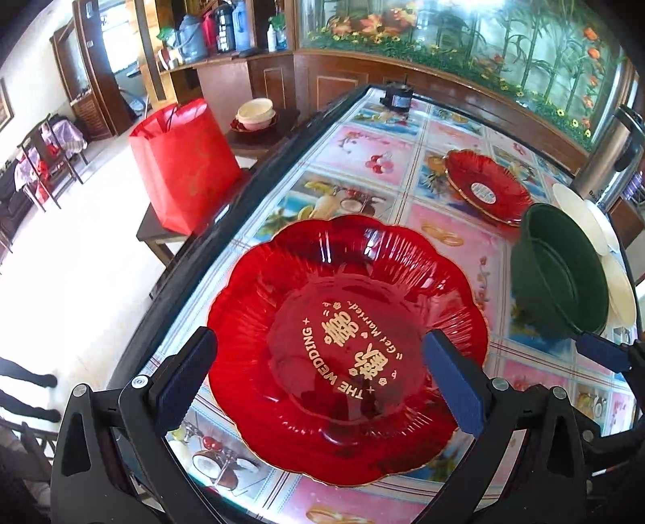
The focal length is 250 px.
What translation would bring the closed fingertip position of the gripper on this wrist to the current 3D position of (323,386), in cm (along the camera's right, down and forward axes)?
(0.3, 5.9, 4.4)

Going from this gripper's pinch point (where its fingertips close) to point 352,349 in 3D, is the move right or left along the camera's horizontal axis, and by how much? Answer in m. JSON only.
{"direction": "right", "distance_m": 0.027}

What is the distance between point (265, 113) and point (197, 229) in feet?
2.53

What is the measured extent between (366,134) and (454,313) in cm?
32.2

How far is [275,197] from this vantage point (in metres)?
0.28

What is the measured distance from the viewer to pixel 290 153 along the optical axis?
0.33 meters

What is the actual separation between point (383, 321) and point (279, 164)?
242 mm

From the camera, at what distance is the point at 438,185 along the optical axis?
30.4 cm

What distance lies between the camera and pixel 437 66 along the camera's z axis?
798mm

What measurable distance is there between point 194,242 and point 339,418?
0.22m

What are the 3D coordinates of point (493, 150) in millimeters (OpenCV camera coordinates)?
(356, -233, 379)

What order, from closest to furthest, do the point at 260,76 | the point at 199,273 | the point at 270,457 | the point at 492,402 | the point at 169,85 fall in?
the point at 492,402 < the point at 270,457 < the point at 199,273 < the point at 260,76 < the point at 169,85

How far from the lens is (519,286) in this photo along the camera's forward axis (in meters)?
0.20

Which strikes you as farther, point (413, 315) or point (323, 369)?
point (413, 315)

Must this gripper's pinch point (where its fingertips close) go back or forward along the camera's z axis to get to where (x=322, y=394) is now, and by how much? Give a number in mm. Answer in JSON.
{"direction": "forward", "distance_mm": 40}

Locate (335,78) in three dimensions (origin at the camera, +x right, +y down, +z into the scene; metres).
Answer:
(0.081, -0.968, 1.033)

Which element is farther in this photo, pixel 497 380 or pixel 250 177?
pixel 250 177

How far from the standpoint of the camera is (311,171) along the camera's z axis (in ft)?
1.02

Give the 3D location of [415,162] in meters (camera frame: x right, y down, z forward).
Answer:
(0.141, -0.151, 0.329)

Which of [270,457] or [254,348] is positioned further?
[254,348]

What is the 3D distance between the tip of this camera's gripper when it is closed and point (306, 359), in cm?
6.9

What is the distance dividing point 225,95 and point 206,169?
3.466 ft

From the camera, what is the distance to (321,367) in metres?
0.18

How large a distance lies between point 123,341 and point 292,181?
117.8 centimetres

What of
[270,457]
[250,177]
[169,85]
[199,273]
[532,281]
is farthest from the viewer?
[169,85]

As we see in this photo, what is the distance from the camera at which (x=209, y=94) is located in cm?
117.2

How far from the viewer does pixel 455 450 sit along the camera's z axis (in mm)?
140
